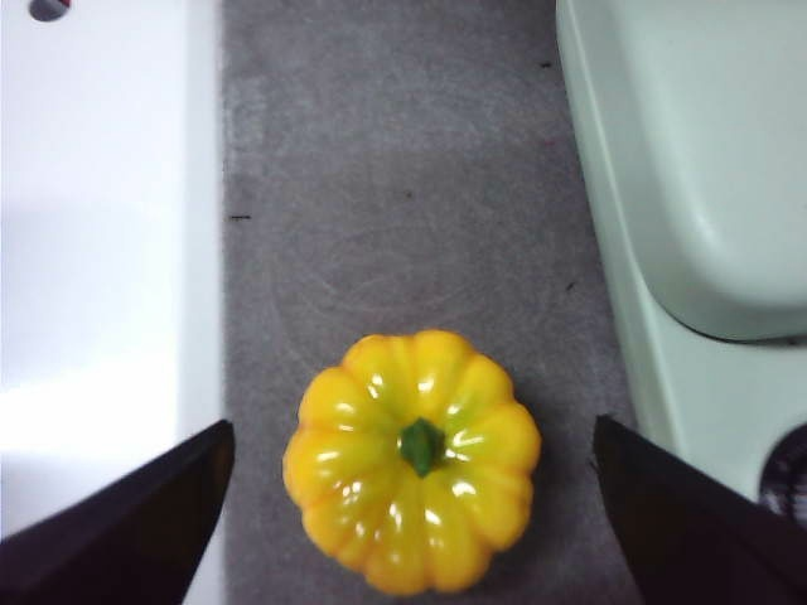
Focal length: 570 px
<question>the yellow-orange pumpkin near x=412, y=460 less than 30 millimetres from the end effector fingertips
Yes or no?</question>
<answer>no</answer>
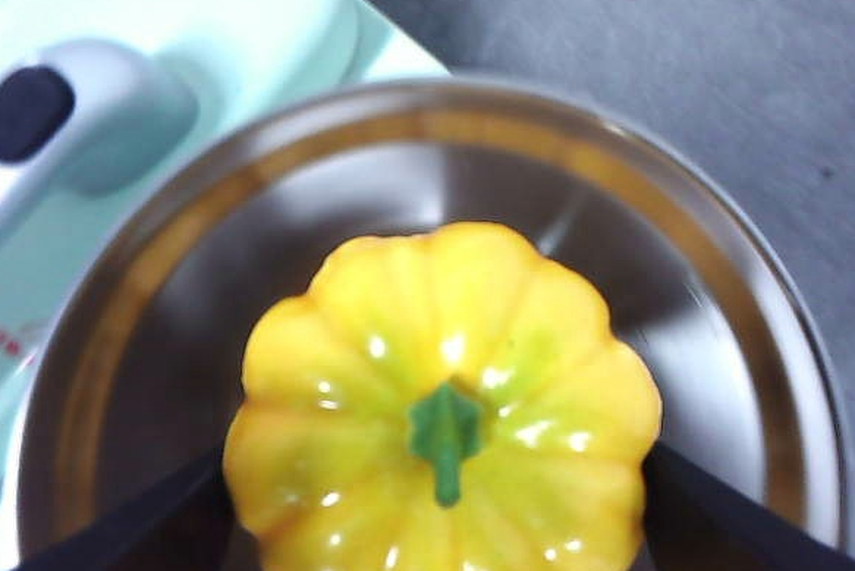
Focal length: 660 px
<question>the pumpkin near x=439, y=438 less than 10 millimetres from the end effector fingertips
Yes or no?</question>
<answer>no</answer>
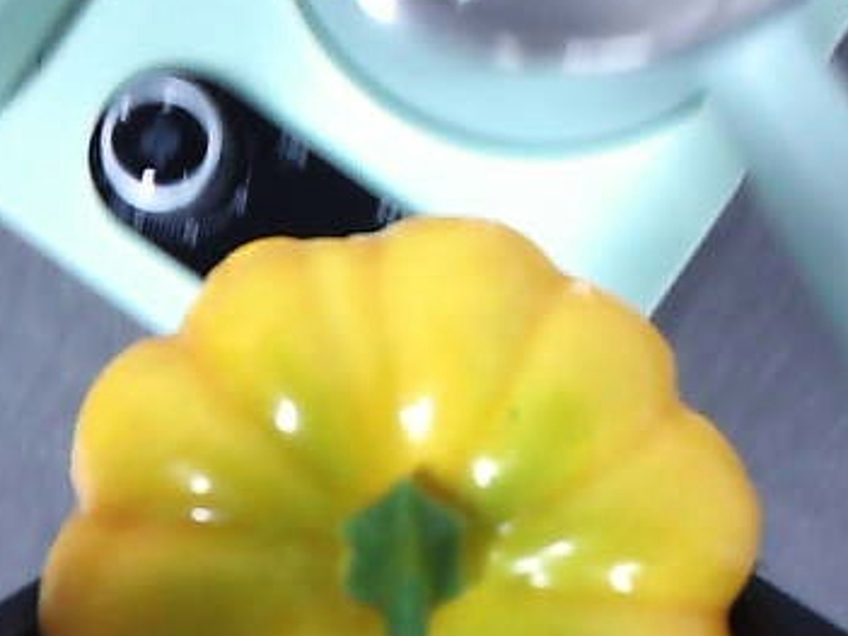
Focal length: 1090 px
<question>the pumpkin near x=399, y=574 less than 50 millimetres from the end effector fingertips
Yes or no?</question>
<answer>yes</answer>
